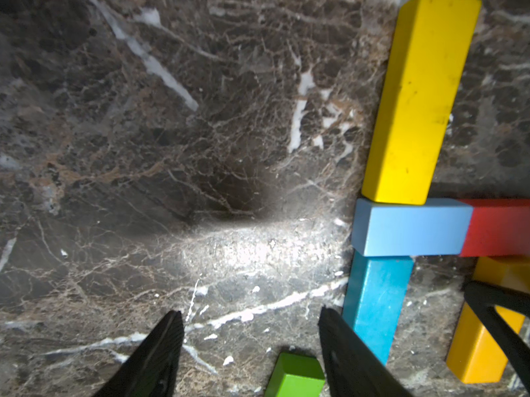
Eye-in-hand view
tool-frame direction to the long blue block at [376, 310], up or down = down
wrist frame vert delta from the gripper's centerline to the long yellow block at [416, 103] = up: 75 mm
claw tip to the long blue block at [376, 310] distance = 91 mm
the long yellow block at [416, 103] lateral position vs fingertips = right: 81 mm
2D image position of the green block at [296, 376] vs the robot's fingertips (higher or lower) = lower
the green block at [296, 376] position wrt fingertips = right: 32 mm / down: 78 mm / forward: 17 mm
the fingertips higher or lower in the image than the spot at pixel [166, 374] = higher
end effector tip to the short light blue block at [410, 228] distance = 99 mm
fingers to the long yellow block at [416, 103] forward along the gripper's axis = 52 mm
